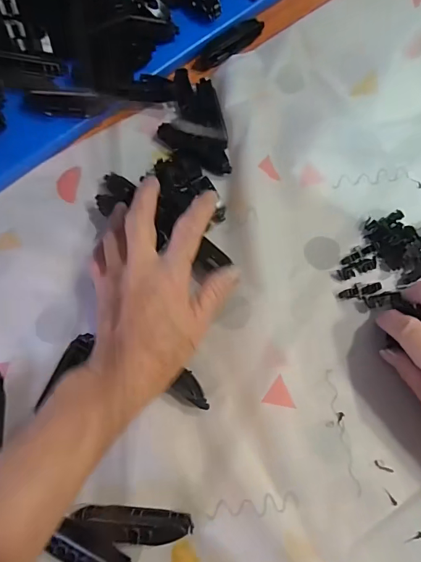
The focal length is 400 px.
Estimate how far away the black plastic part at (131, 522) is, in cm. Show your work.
Edge pixels: (70, 518), (193, 528)
Actual size ≈ 8.8 cm
Apparent size = √((193 − 70)² + (528 − 518)²) = 123 px
Distance from the camera = focal length × actual size / apparent size = 400 × 8.8 / 123 = 28.6 cm
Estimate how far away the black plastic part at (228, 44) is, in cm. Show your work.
Edge pixels: (192, 67), (263, 22)
Actual size ≈ 8.8 cm
Apparent size = √((263 − 192)² + (67 − 22)²) = 84 px
Distance from the camera = focal length × actual size / apparent size = 400 × 8.8 / 84 = 41.9 cm
